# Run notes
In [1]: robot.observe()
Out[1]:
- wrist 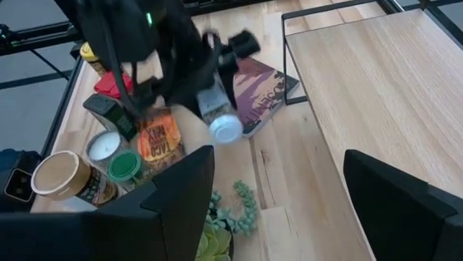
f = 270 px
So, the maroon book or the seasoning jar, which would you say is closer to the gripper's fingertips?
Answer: the seasoning jar
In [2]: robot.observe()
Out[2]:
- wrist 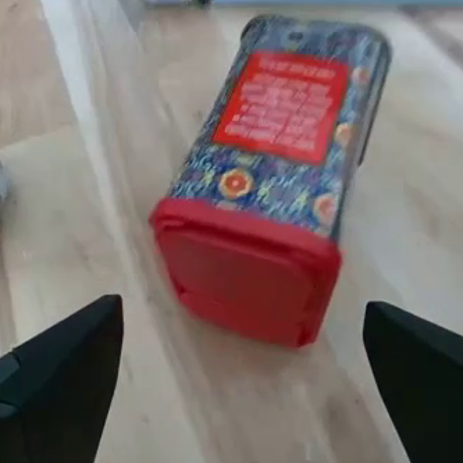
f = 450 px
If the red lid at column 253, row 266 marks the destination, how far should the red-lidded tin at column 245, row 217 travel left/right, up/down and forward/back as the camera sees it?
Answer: right by 2 millimetres, down by 11 millimetres, forward by 4 millimetres
